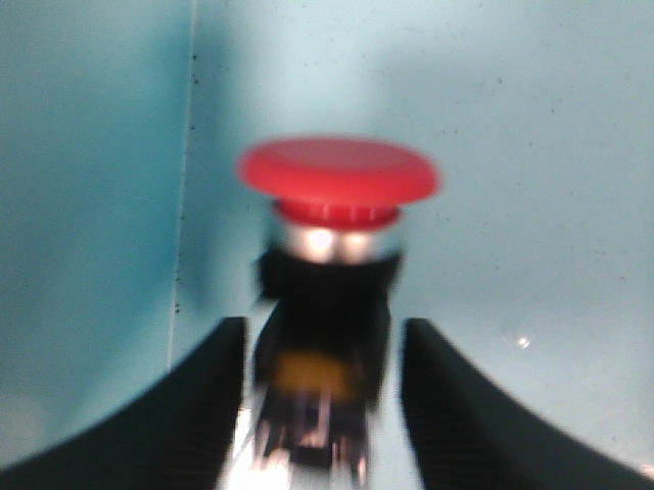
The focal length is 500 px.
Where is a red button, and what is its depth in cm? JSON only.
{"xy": [337, 174], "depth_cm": 14.3}
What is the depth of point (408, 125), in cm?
17.1
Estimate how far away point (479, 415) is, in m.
0.076
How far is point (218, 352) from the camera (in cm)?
9.4
